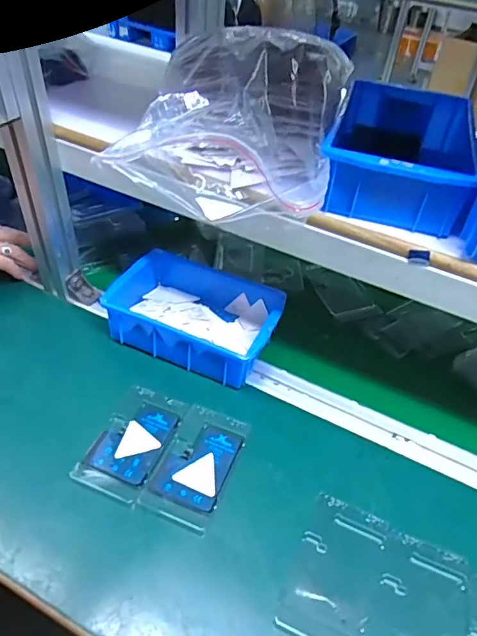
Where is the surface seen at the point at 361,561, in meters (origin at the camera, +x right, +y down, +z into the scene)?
(0.114, 0.226, 0.454)

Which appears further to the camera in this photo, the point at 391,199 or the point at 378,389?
the point at 378,389

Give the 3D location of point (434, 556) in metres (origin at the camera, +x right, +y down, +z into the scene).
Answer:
(0.182, 0.222, 0.458)

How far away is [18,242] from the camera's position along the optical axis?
2.203 feet

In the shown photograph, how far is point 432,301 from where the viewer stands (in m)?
0.459

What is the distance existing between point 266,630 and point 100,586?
0.148 m

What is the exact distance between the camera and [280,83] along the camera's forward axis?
0.484m

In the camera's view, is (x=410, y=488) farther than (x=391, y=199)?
Yes

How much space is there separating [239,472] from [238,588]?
0.352 feet

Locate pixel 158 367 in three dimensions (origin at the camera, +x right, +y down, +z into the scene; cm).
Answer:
(-10.0, 6.2, 61.7)

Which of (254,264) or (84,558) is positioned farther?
(254,264)

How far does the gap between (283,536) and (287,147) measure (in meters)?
0.379

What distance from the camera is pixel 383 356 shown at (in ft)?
2.133

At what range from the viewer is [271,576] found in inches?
17.56

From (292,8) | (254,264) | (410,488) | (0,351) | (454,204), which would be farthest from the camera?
(292,8)

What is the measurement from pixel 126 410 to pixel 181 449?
3.16 inches

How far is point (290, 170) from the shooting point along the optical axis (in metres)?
0.487

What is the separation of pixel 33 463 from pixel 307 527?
292 mm

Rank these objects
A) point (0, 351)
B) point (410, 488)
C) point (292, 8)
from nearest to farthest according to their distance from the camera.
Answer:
point (410, 488) < point (0, 351) < point (292, 8)

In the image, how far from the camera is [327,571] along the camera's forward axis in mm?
448

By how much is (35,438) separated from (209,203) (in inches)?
12.68

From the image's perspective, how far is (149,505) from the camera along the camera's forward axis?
1.575ft

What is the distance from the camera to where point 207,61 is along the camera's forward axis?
47.4 centimetres
